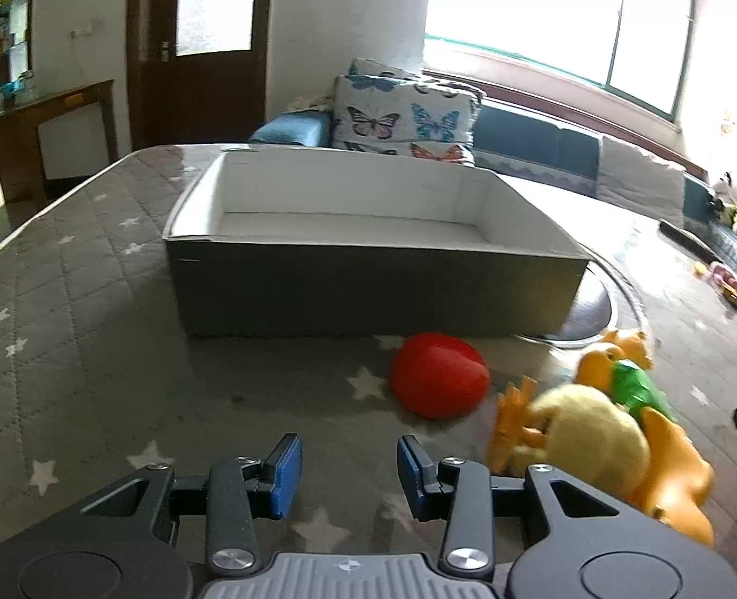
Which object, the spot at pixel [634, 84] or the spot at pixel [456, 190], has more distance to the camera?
The spot at pixel [634, 84]
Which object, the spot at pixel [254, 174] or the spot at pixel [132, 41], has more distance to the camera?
The spot at pixel [132, 41]
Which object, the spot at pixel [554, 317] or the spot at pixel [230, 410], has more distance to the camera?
The spot at pixel [554, 317]
